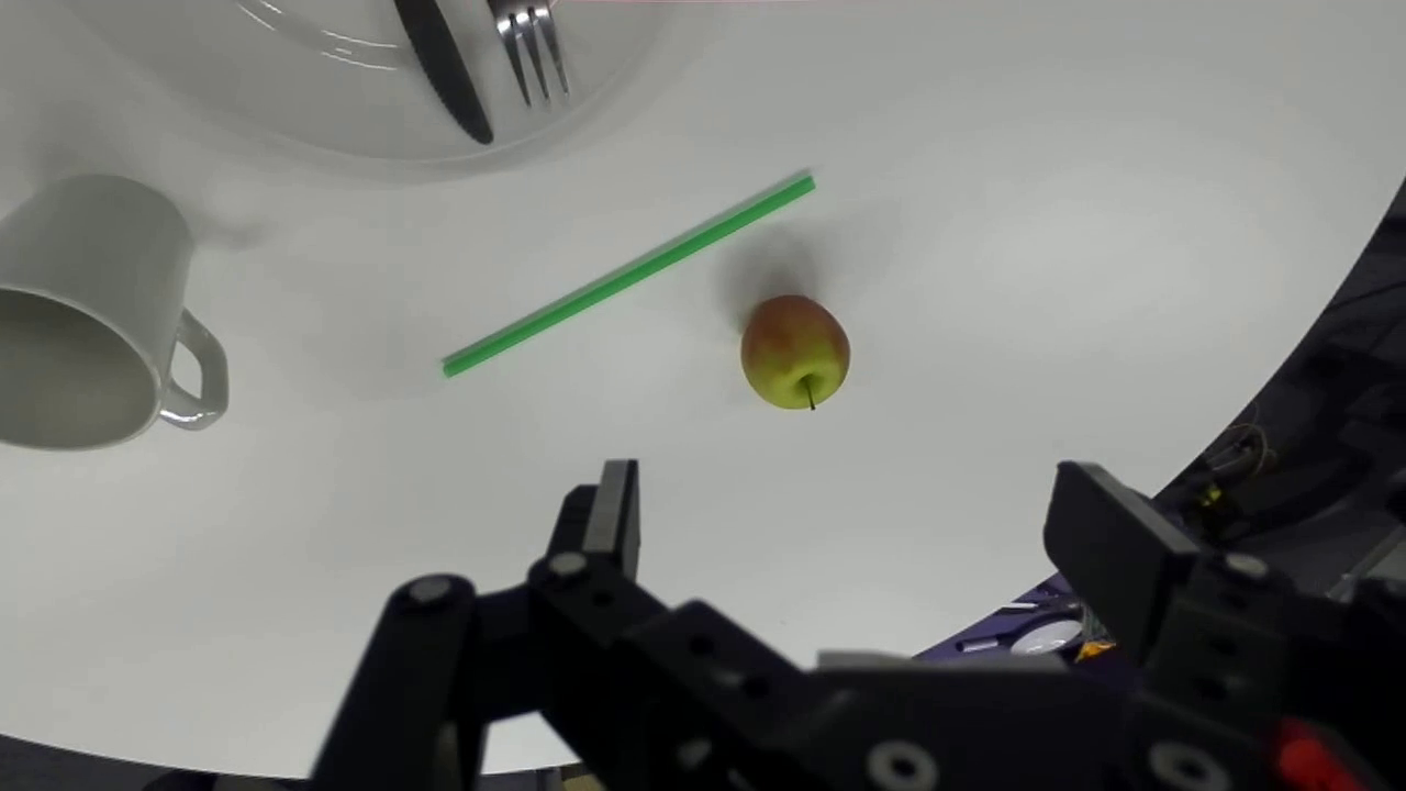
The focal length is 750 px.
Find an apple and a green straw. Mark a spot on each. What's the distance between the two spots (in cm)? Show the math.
Apple: at (793, 338), depth ≈ 44.0 cm
Green straw: at (798, 185), depth ≈ 43.0 cm
Gap across the image ≈ 8.7 cm
Depth gap = 44.0 - 43.0 = 1.0 cm
Straight-line distance = √(gap across the image² + depth gap²) = √(8.7² + 1.0²) = 8.8 cm
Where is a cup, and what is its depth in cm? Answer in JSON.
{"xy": [95, 237], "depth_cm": 31.3}
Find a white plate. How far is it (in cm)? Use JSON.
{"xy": [300, 67], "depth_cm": 31.9}
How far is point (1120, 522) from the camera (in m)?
0.13
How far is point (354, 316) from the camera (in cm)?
43.1
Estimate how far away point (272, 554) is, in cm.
56.0
